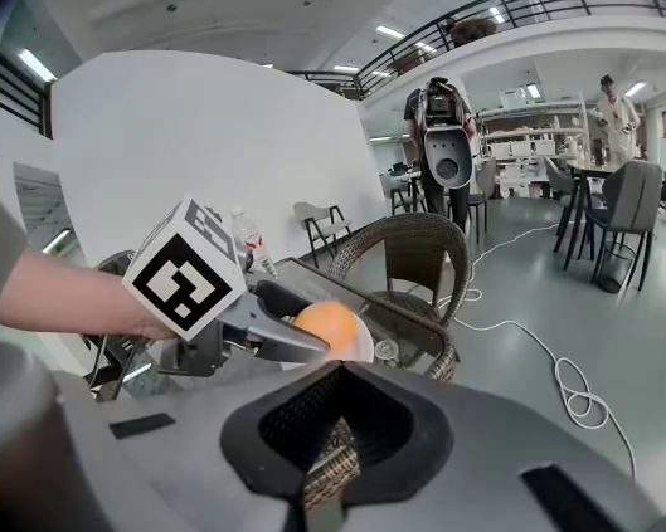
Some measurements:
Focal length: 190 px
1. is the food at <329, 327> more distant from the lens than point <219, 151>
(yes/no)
no
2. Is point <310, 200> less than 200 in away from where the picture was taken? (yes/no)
yes
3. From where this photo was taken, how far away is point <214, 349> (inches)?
5.1 in or so.
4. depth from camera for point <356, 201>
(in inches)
That's 103.6 in.
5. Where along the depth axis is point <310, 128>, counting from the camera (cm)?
Somewhere near 201.9 cm.
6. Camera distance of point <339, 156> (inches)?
That's 91.4 in.
